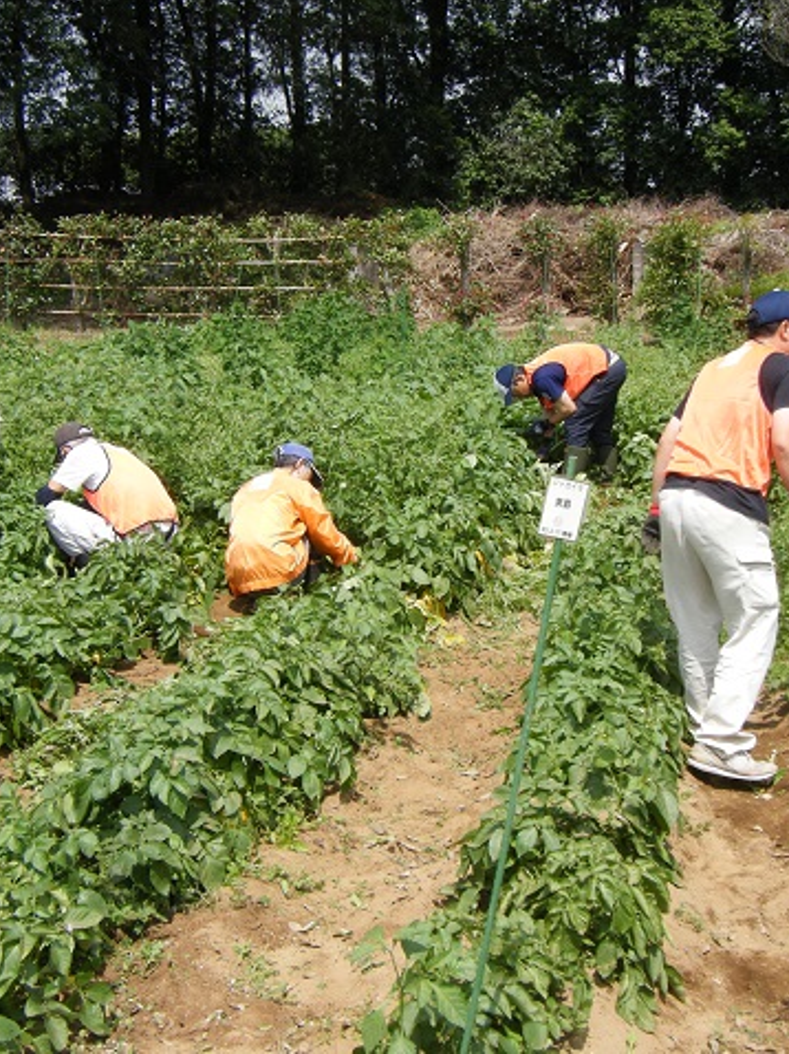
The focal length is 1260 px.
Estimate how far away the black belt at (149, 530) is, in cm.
687.9
